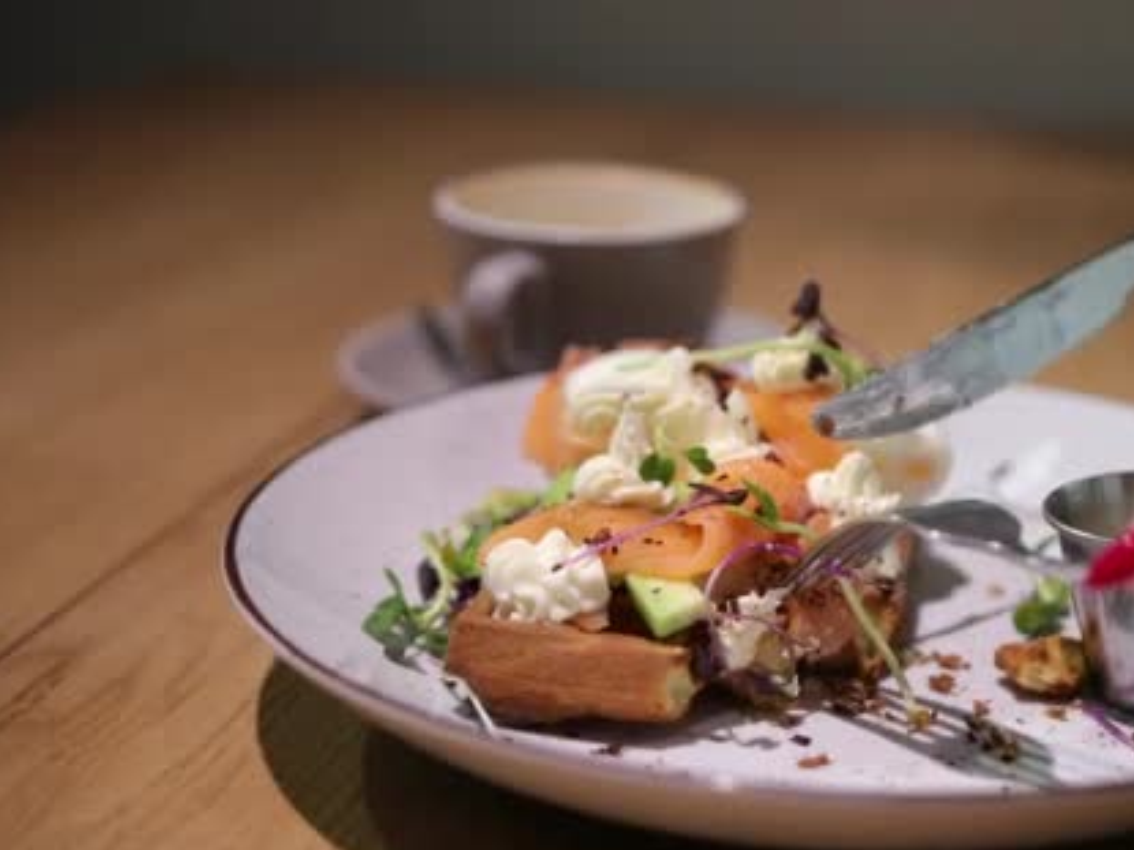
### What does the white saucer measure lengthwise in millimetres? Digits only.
138

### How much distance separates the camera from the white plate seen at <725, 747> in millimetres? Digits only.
601

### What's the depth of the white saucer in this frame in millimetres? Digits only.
877

